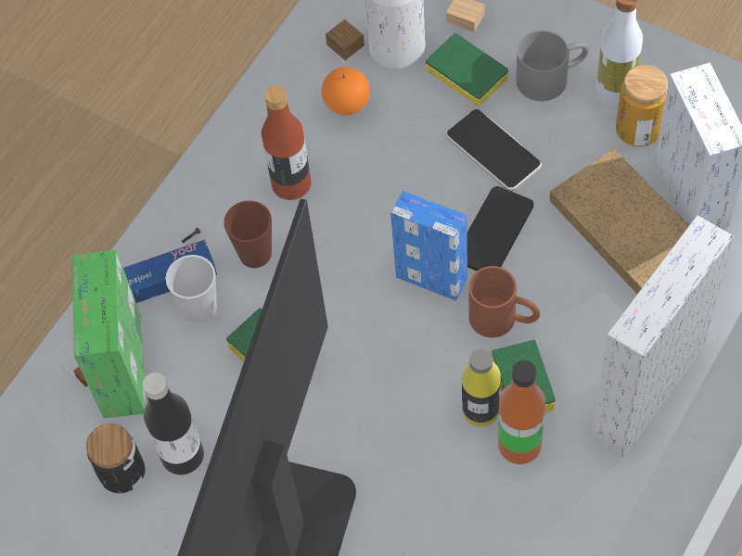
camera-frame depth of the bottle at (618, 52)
Depth: 2.43 metres.
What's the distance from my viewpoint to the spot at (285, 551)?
2.18 metres or so.
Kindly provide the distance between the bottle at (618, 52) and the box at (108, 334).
Approximately 0.84 metres.
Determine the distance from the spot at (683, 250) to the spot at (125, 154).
About 1.64 metres.
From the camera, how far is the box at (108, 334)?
Estimated at 2.18 metres.
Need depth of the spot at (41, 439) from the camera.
2.33 metres from the camera.
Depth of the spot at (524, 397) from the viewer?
2.12 metres, roughly.
